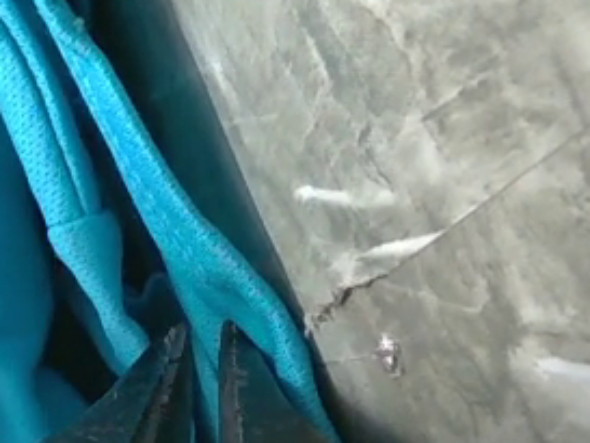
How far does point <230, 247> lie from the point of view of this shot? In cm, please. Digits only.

12.9

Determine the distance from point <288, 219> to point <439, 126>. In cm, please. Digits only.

4.2

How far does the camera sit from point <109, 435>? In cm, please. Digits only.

9.5

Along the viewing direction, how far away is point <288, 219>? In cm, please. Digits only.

11.2

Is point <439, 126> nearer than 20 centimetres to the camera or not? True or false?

true

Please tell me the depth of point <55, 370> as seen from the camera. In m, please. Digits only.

0.175

